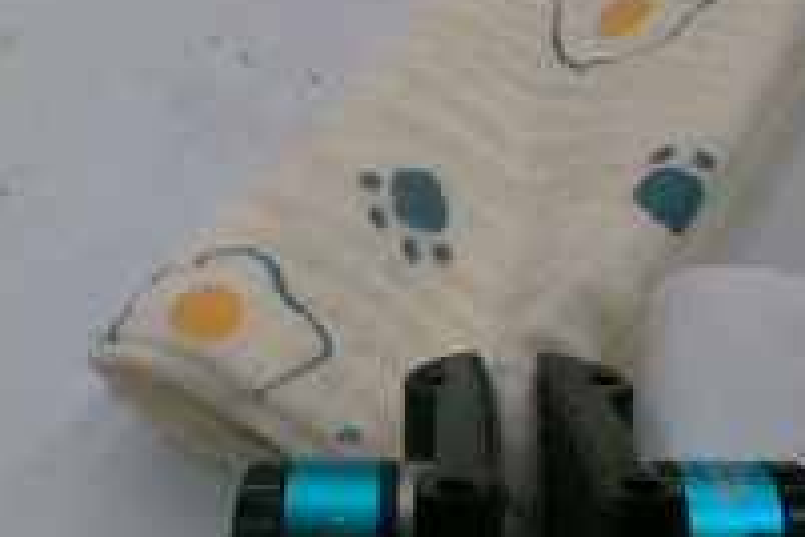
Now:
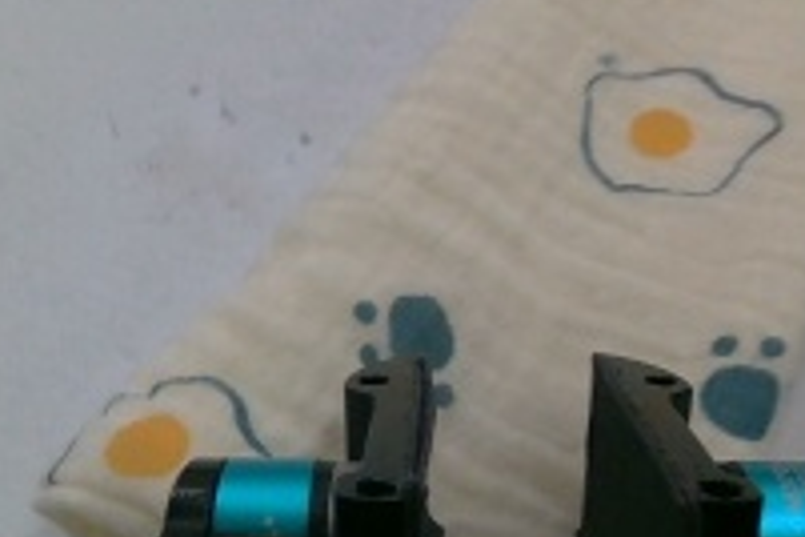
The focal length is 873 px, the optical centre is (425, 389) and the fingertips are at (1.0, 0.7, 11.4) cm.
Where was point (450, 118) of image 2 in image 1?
[436, 30]
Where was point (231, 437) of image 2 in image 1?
[273, 300]
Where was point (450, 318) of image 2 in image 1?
[444, 192]
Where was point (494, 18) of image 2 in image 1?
out of view
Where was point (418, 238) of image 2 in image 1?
[413, 125]
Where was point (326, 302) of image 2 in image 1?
[336, 174]
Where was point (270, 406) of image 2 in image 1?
[301, 266]
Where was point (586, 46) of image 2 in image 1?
out of view
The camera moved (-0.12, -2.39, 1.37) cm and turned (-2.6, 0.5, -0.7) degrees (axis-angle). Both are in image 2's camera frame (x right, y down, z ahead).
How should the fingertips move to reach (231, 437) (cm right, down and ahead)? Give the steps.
Match in image 1: (273, 300)
Lens distortion: small
Corrected for the turn = (273, 300) rotated by (2.6, -0.5, 0.7) degrees = (266, 258)
Parallax in y = 258 − 437 = -179 px
Pixels from centre = 258 − 389 = -131 px
Depth = (focal length × move down − pixels from centre × move ahead) / parallax = (873 × (-2.39) − (-131) × 1.37) / (-179) = (-2086.47 − (-179.47)) / (-179) = -1907 / (-179) = 10.7 cm
Right of the camera = (x − centre x) × depth / focal length = (231 − 425) × 10.7 / 873 = -2.4 cm
Down from the camera = (y − centre y) × depth / focal length = (437 − 389) × 10.7 / 873 = 0.6 cm
From the fingertips = (right, down, depth) − fingertips = (-2.4, 0.6, 10.7) − (1.0, 0.7, 11.4) = (-3.4, -0.1, -0.7) cm
Between the fingers? maybe
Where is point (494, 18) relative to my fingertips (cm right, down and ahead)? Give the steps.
Match in image 1: out of view, so can't triangulate
Depth ≈ 16.0 cm
Right of the camera = (x − centre x) × depth / focal length = (494 − 425) × 16.0 / 873 = 1.3 cm
Down from the camera = (y − centre y) × depth / focal length = (18 − 389) × 16.0 / 873 = -6.8 cm
From the fingertips = (right, down, depth) − fingertips = (1.3, -6.8, 16.0) − (1.0, 0.7, 11.4) = (0.3, -7.5, 4.6) cm
Between the fingers? no
